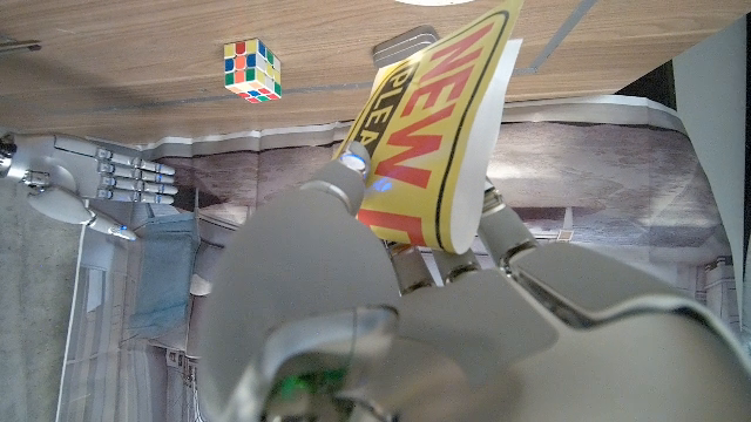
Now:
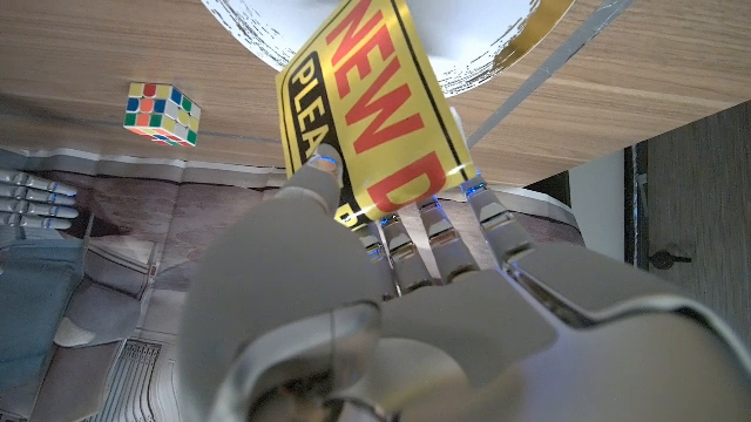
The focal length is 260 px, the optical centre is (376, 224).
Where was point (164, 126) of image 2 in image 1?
[258, 78]
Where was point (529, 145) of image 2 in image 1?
[636, 24]
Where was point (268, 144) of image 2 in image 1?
[335, 93]
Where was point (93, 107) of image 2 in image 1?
[191, 83]
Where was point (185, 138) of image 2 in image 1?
[273, 90]
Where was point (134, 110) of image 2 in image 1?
[231, 70]
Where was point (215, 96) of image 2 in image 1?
[294, 42]
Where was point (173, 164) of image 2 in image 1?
[250, 135]
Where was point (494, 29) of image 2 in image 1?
out of view
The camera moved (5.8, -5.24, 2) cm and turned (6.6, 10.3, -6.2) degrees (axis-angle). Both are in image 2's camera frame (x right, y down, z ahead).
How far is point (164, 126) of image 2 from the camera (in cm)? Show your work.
Same point in image 1: (258, 78)
Lens distortion: small, but non-square pixels can throw off triangulation
Estimated depth ≈ 33.0 cm
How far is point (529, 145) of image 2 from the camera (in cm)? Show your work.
Same point in image 1: (636, 24)
Lens distortion: small, but non-square pixels can throw off triangulation
Estimated depth ≈ 40.8 cm
